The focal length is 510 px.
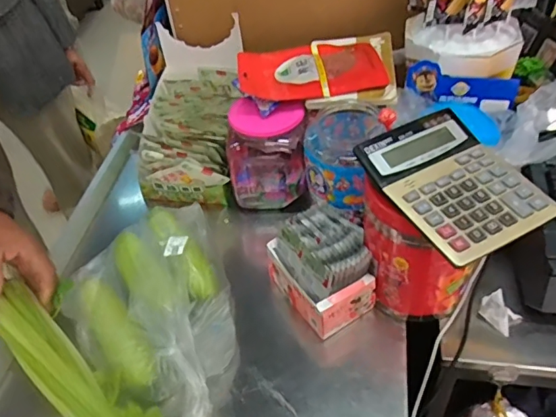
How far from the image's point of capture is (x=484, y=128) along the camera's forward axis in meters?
0.757

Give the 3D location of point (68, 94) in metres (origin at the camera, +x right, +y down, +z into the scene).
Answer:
(-0.543, -0.296, 1.330)

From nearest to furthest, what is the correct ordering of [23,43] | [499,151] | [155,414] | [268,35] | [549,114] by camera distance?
1. [155,414]
2. [499,151]
3. [549,114]
4. [268,35]
5. [23,43]

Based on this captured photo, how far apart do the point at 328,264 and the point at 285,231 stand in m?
0.084

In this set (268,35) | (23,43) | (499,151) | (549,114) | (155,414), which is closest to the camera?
(155,414)

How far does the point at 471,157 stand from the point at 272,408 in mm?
383

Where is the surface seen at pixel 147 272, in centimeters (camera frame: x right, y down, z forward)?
(-18.2, 9.0, 71.4)

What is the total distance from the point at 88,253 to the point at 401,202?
781mm

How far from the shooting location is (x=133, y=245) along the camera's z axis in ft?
2.516

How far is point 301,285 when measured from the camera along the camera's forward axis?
2.260 feet

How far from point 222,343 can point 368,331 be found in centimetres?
20.0

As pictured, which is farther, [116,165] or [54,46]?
[54,46]

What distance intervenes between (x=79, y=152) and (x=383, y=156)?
3.467 feet

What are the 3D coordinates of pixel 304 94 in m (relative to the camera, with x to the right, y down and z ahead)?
(0.041, -0.175, 0.789)

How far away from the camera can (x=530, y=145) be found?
2.132 feet

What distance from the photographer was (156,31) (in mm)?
942

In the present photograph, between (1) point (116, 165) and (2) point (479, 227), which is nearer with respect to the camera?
(2) point (479, 227)

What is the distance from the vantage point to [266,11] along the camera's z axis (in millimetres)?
917

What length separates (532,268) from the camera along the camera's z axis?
26.29 inches

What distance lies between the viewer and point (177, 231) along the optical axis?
776mm

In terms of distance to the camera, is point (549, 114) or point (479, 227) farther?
point (549, 114)

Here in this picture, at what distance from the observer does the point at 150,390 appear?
621 millimetres

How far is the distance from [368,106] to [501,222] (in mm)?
254
